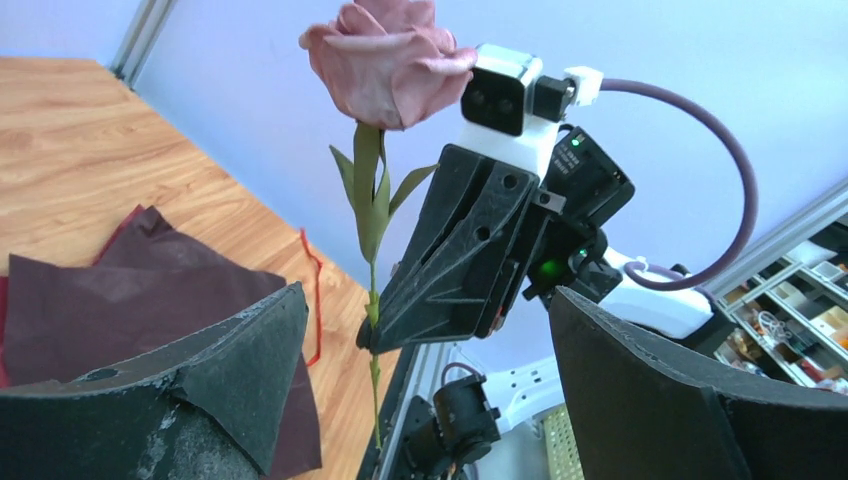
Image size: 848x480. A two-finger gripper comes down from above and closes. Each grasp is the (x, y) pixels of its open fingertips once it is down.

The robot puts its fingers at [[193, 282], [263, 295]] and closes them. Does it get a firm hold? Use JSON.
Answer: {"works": false, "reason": "slips"}

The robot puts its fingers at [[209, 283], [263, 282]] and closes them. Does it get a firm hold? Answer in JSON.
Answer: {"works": false, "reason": "too_narrow"}

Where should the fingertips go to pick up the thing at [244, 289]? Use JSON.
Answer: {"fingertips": [[218, 262], [256, 304]]}

